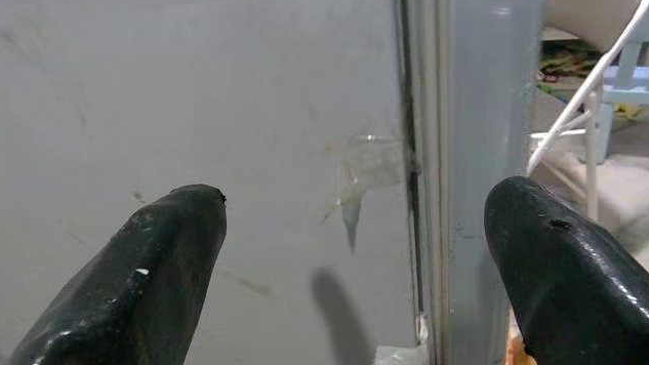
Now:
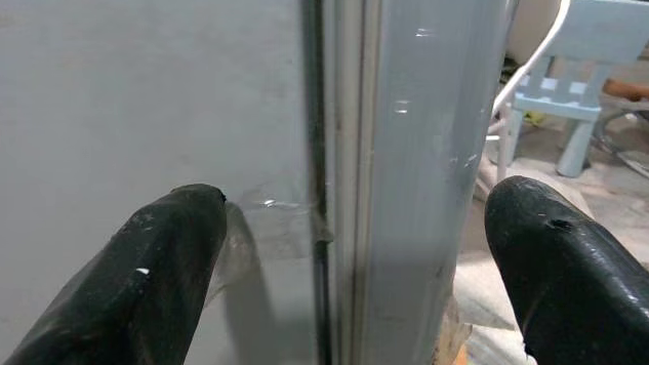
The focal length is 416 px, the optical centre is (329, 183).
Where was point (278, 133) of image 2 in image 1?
[372, 84]
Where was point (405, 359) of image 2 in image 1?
[482, 279]
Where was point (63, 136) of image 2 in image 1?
[227, 103]
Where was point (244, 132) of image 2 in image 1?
[348, 85]
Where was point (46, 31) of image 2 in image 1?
[222, 30]
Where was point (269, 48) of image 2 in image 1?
[364, 23]
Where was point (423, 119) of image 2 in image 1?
[476, 61]
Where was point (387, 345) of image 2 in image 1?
[465, 264]
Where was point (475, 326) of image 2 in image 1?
hidden
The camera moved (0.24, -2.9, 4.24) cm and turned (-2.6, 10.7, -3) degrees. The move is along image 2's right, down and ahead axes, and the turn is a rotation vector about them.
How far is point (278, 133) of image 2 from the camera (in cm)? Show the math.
Match in image 1: (372, 84)
Lens distortion: small
Without the rotation = (372, 84) rotated by (2.6, -10.7, 3) degrees = (300, 64)
Disparity in y = 64 - 133 = -69 px
Pixels from centre = 64 - 183 = -119 px
Depth = (focal length * move down - pixels from centre * move ahead) / disparity = (416 * (-2.9) - (-119) * 4.24) / (-69) = (-1206.4 - (-504.56)) / (-69) = -701.84 / (-69) = 10.2 cm
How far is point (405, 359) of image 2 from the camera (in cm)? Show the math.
Match in image 1: (482, 279)
Lens distortion: small
Without the rotation = (482, 279) rotated by (2.6, -10.7, 3) degrees = (393, 261)
Disparity in y = 261 - 359 = -98 px
Pixels from centre = 261 - 183 = 78 px
Depth = (focal length * move down - pixels from centre * move ahead) / disparity = (416 * (-2.9) - 78 * 4.24) / (-98) = (-1206.4 - 330.72) / (-98) = -1537.12 / (-98) = 15.7 cm
